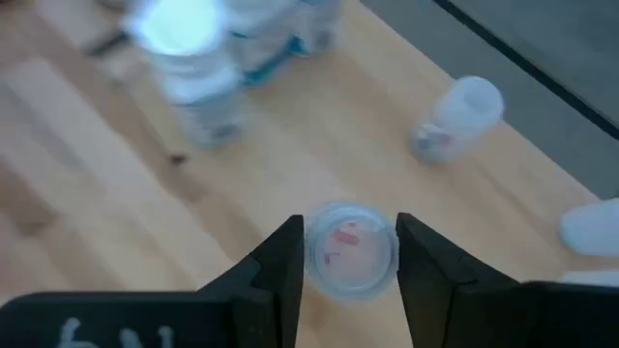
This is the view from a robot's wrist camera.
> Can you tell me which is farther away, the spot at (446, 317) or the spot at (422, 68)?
the spot at (422, 68)
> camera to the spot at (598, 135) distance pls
approx. 1.423 metres
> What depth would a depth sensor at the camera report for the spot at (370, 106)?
approx. 0.248 metres
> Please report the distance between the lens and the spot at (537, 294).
approx. 0.040 metres
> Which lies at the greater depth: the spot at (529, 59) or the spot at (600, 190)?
the spot at (529, 59)
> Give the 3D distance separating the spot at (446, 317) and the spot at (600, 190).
approx. 1.749 metres
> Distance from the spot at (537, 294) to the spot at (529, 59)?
approx. 1.915 metres
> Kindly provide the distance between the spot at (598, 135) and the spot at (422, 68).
approx. 1.681 metres
